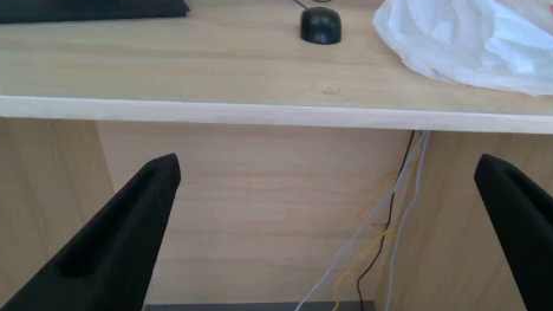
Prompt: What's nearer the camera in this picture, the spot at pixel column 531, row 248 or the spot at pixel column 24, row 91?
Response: The spot at pixel column 531, row 248

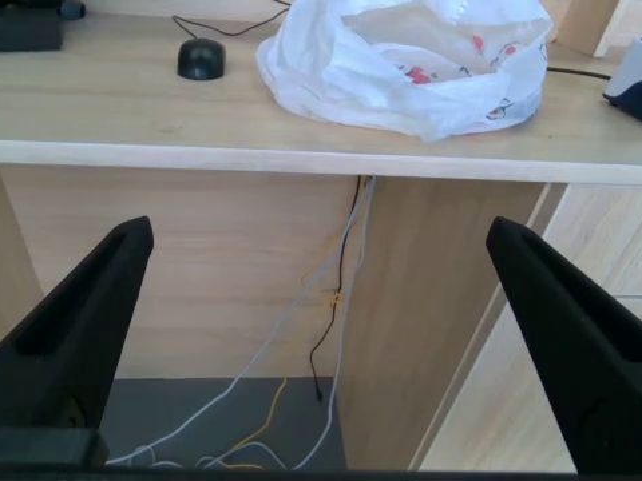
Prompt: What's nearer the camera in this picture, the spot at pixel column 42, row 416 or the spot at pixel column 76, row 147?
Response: The spot at pixel column 42, row 416

